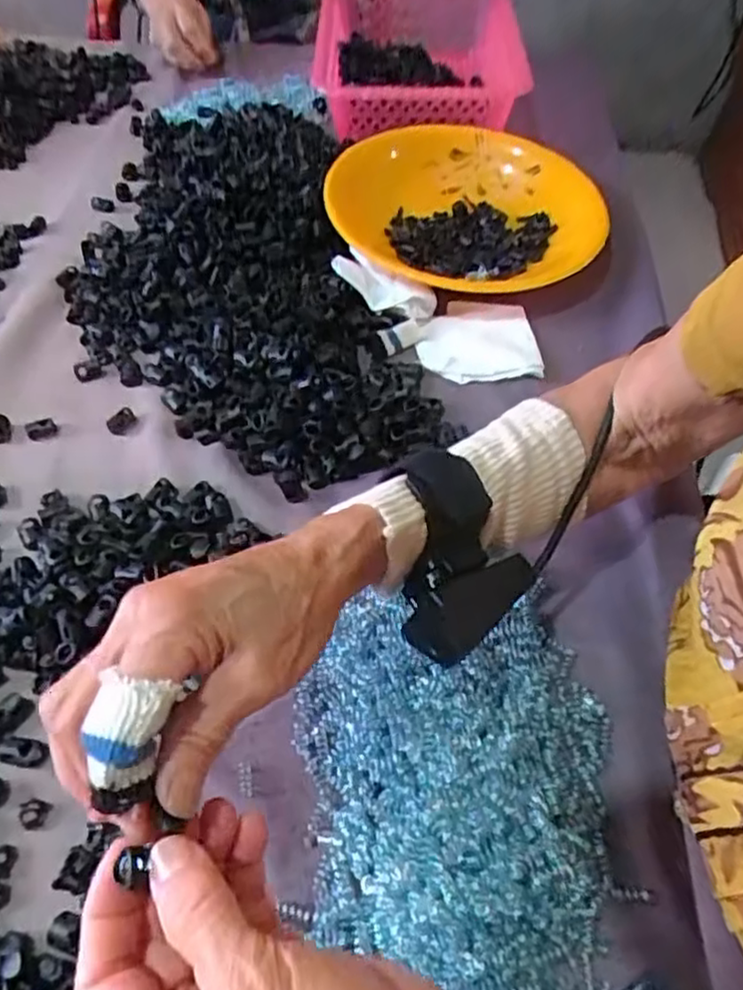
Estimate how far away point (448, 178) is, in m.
0.60
